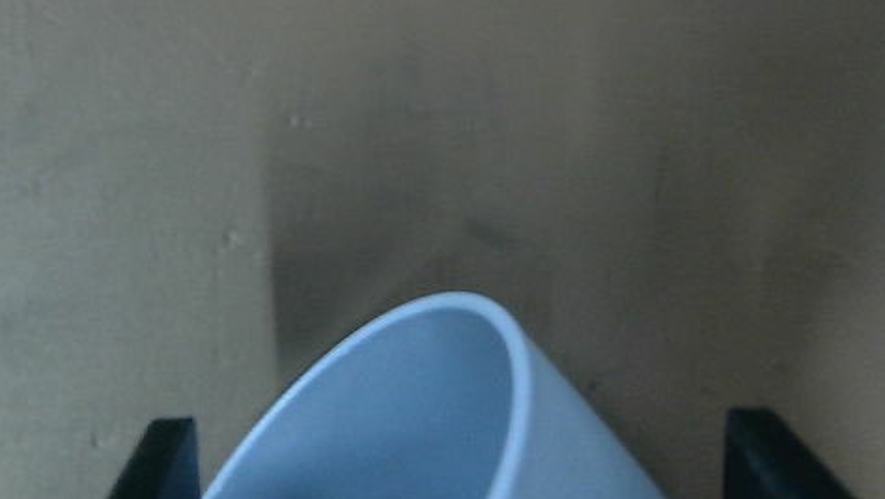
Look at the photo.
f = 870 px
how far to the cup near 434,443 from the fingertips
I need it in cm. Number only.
0.7
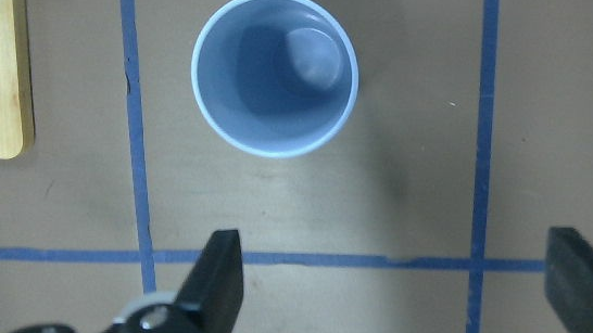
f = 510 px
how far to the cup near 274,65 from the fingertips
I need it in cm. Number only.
20.5
